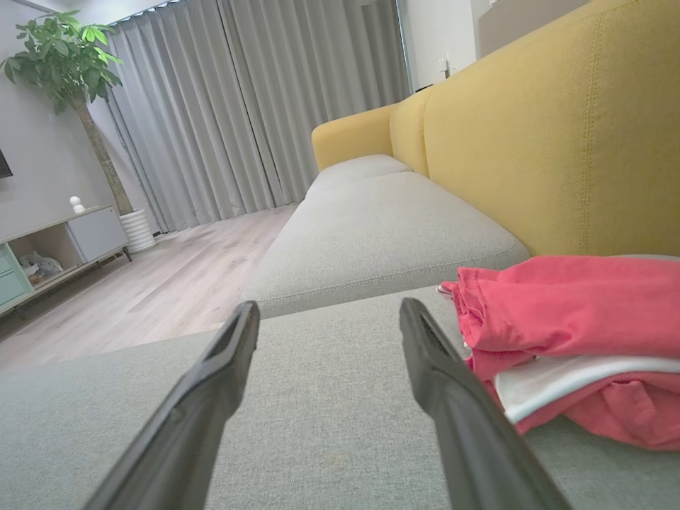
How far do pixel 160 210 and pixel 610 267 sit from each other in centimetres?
421.0

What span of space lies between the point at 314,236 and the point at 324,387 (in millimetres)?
562

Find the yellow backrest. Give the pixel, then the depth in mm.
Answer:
[650,128], 470 mm

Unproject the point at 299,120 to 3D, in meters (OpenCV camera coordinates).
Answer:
(-0.396, -1.319, 3.519)

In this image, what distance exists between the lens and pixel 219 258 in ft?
7.54

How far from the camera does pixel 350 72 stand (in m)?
3.39

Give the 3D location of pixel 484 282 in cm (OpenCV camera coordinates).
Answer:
(11.3, 2.2, 27.7)

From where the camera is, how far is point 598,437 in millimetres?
199

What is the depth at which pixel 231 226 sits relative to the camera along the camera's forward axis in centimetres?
332.9

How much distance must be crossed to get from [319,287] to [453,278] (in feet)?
0.75

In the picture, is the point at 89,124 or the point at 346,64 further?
the point at 346,64

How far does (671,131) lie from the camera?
1.535 ft

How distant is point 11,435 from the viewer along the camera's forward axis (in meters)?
0.32

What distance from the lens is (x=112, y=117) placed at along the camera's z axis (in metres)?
3.54

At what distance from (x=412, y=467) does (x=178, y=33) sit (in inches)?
162.26

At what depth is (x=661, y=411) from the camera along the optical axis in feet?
0.59

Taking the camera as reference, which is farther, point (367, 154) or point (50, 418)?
point (367, 154)

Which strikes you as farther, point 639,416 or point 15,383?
point 15,383
